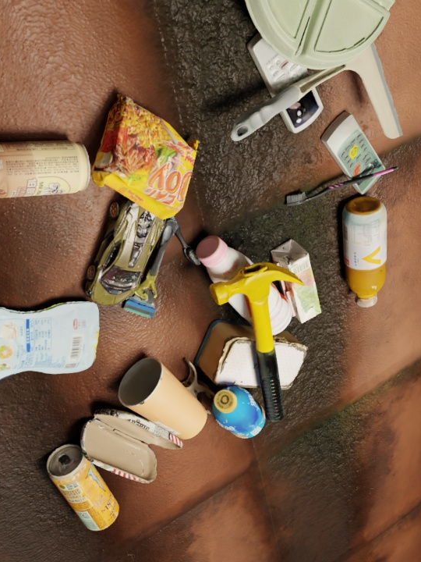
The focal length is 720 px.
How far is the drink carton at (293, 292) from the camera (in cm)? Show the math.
Opposite edges: (284, 241), (312, 318)
Actual span across the line of sight ≈ 12.4 cm
Span in the image = sqrt((312 - 284)^2 + (318 - 241)^2) = 82 px
Depth = focal length * actual span / span in the image = 720 * 12.4 / 82 = 108.9 cm
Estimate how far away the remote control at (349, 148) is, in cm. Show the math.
Opposite edges: (332, 121), (376, 182)
Actual span across the line of sight ≈ 11.1 cm
Span in the image = sqrt((376 - 332)^2 + (182 - 121)^2) = 75 px
Depth = focal length * actual span / span in the image = 720 * 11.1 / 75 = 106.6 cm
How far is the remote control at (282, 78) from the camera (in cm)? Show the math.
Opposite edges: (256, 34), (303, 130)
Actual span across the line of sight ≈ 13.8 cm
Span in the image = sqrt((303 - 256)^2 + (130 - 34)^2) = 107 px
Depth = focal length * actual span / span in the image = 720 * 13.8 / 107 = 92.9 cm
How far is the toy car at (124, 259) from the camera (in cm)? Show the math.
Opposite edges: (137, 204), (100, 304)
Actual span across the line of sight ≈ 13.6 cm
Span in the image = sqrt((137 - 100)^2 + (304 - 204)^2) = 107 px
Depth = focal length * actual span / span in the image = 720 * 13.6 / 107 = 91.5 cm
